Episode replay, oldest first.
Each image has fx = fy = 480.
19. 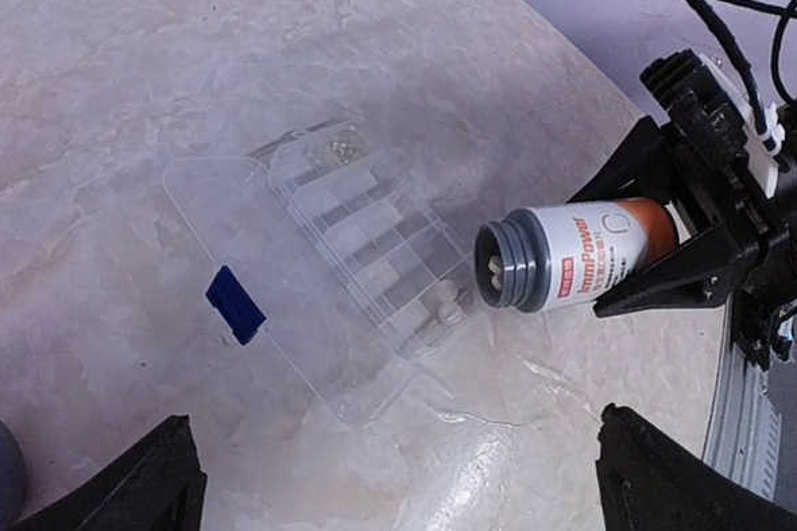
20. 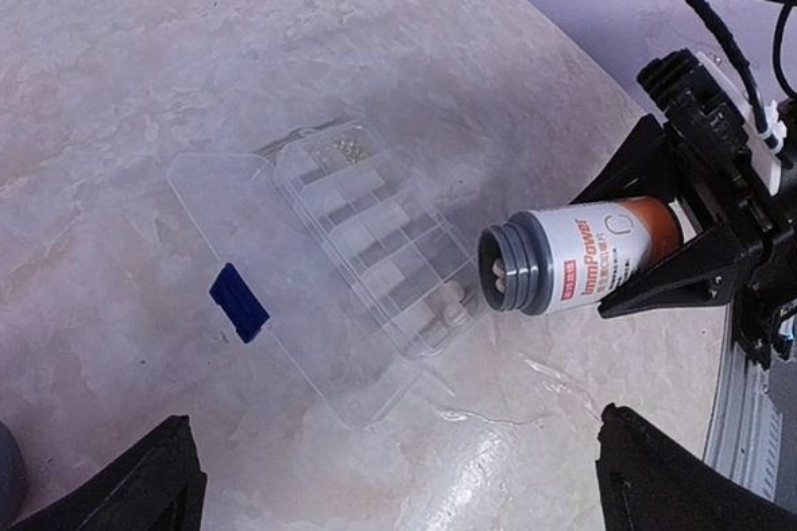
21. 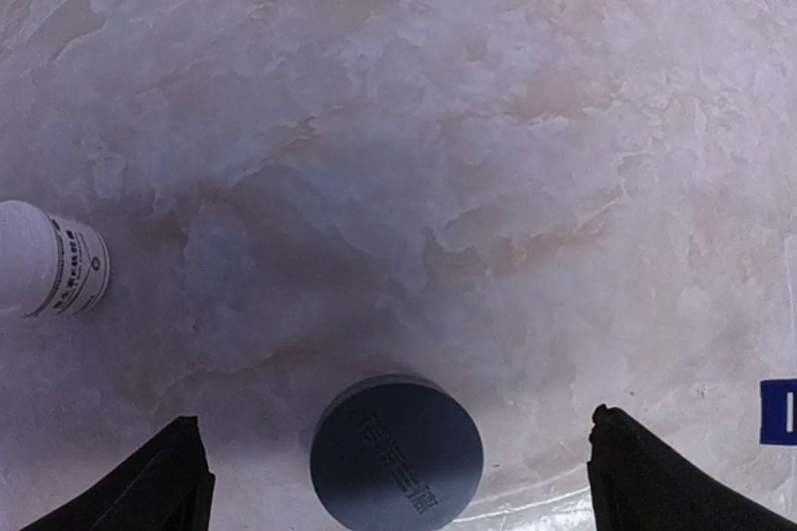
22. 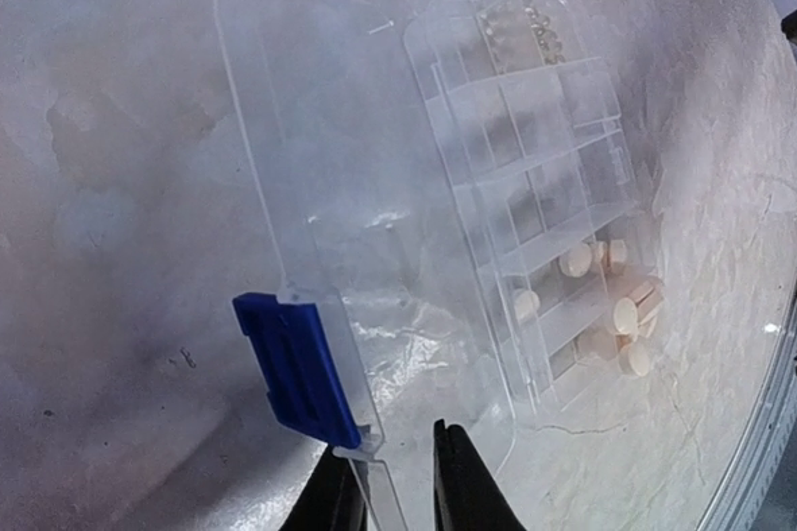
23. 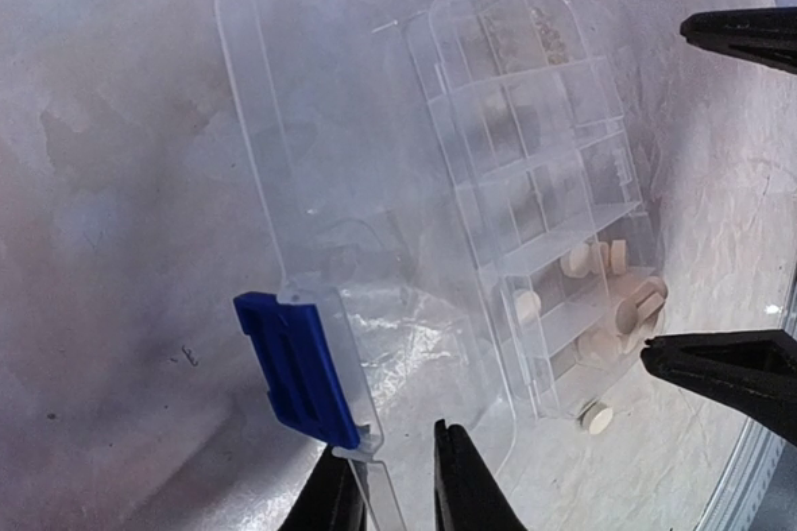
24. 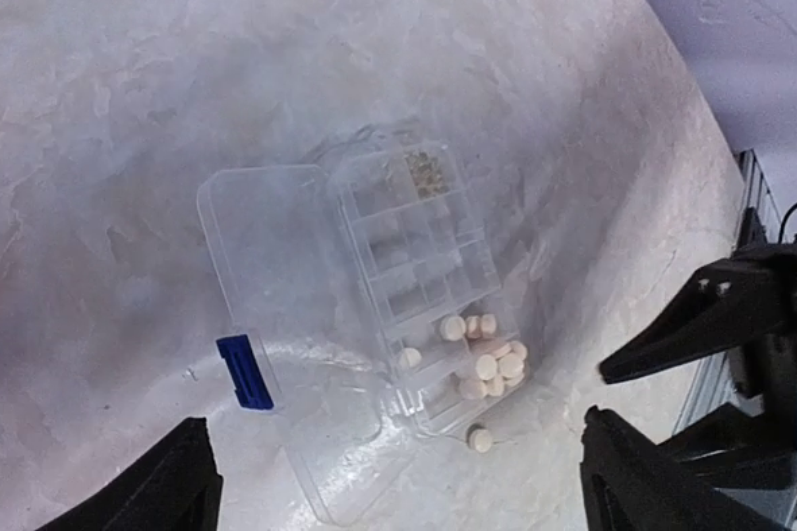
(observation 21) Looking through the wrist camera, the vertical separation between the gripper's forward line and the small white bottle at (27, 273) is 2.9 centimeters up.
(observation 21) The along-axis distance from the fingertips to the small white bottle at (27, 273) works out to 1.8 centimeters.
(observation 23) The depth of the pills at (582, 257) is 15.6 centimeters.
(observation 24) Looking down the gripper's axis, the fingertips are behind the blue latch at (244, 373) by 4.2 centimeters.
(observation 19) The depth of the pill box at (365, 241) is 25.2 centimeters.
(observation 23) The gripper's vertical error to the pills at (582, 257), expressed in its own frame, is 0.3 centimeters up.
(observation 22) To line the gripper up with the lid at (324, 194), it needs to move 1.8 centimeters to the left.
